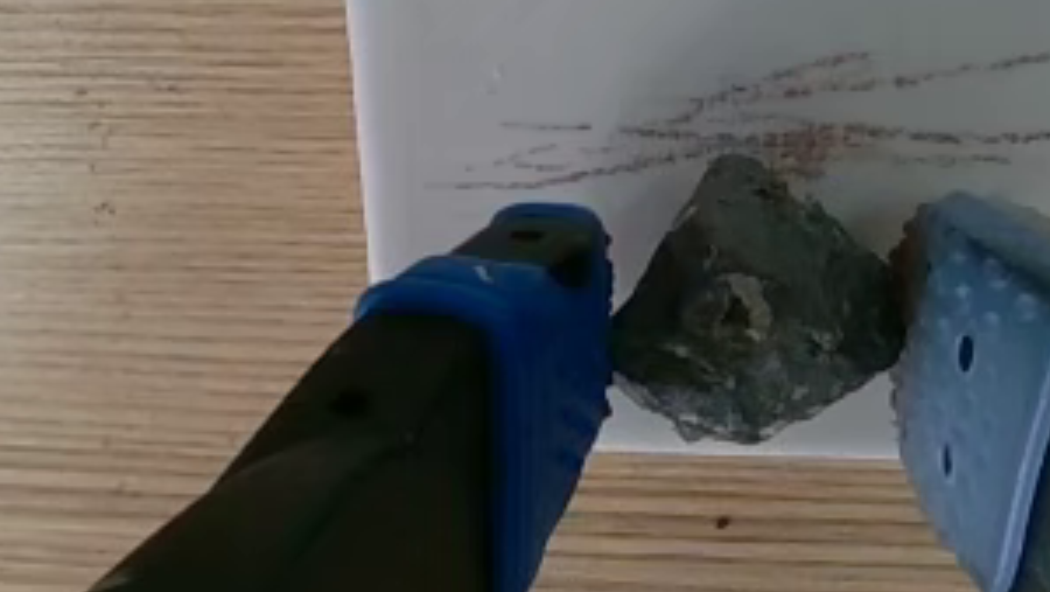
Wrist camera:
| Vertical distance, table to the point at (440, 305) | 26 millimetres |
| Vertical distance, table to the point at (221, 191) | 0 millimetres |
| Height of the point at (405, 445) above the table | 44 millimetres |
